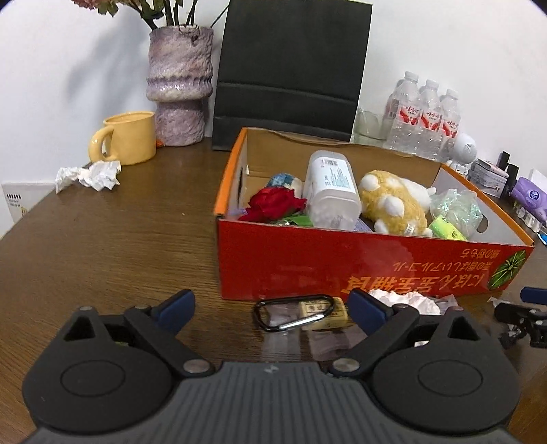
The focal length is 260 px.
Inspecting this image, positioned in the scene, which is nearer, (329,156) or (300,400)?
(300,400)

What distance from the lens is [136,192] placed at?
29.9cm

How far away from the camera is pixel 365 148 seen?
1.116ft

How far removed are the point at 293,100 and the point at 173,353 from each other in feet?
1.443

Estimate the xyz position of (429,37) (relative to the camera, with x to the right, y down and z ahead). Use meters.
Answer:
(0.376, -0.457, 0.389)

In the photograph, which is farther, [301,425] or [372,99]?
[372,99]

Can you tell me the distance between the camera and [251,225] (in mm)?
139

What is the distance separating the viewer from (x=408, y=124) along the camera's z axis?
1.556ft

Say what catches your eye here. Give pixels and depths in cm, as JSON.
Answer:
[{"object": "red flower", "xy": [276, 205], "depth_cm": 20.6}, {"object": "vase", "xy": [179, 84], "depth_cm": 38.1}, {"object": "yellow mug", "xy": [128, 136], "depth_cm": 34.4}, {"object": "small tan block", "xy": [338, 315], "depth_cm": 16.4}, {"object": "black carabiner", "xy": [294, 312], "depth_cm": 16.7}]

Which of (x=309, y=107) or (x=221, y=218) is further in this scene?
(x=309, y=107)

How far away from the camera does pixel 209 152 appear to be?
17.48 inches

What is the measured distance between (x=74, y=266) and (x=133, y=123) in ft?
0.853

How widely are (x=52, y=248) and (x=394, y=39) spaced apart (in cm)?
71.2

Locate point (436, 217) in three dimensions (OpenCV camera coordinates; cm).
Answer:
(21.1, -1.5, 27.8)

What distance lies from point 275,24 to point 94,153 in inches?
14.36

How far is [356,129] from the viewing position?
506mm

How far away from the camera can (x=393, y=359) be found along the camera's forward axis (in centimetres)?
5.8

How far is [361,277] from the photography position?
0.548 ft
